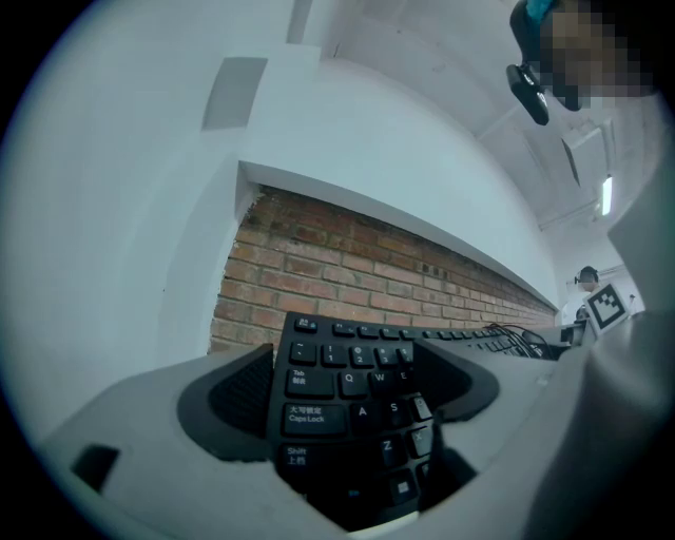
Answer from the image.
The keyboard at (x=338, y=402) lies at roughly 7.8 cm from the camera.
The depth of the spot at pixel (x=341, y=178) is 42.3 cm.
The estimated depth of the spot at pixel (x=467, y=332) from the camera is 12.7 cm.
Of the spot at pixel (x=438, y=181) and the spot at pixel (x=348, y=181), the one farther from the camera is the spot at pixel (x=438, y=181).
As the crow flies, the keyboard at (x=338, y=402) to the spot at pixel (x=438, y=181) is 72.8 cm.
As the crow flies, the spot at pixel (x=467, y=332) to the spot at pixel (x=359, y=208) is 47.1 cm.
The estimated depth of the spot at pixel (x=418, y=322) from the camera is 56.9 cm.
